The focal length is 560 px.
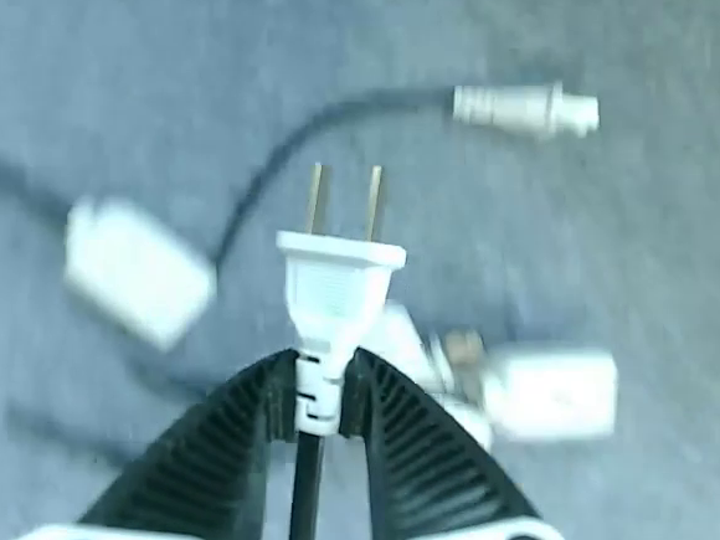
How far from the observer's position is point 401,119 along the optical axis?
0.730ft

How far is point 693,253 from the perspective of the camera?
0.242 meters

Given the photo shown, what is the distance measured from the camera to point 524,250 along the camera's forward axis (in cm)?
23.6

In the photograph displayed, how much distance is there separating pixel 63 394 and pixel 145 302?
0.172 feet

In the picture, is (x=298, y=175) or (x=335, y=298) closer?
(x=335, y=298)

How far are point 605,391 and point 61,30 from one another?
248mm

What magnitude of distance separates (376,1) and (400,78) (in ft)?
0.097

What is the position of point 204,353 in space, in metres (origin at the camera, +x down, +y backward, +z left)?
(0.035, -0.233, 0.065)

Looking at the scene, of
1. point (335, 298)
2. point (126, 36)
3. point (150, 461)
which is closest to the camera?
point (150, 461)

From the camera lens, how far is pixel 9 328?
22.5 centimetres

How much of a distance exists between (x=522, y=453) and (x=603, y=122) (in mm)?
147

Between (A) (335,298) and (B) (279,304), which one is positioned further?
(B) (279,304)

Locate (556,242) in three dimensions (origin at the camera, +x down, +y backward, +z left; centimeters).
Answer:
(-1.2, -23.6, -8.3)

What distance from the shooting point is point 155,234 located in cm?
22.3

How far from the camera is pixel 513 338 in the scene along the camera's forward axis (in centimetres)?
24.2

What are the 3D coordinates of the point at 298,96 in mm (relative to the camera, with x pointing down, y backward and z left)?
(-68, -218, 24)

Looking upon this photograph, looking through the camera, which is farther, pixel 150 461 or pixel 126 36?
pixel 126 36

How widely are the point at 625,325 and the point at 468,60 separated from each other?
0.132 meters

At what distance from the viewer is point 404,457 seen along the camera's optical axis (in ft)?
0.314

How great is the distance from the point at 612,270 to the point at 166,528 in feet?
0.701

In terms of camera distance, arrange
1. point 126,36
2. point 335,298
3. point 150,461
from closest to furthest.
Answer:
point 150,461 → point 335,298 → point 126,36

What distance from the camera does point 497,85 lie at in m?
0.223

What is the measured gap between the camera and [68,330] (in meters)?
0.227
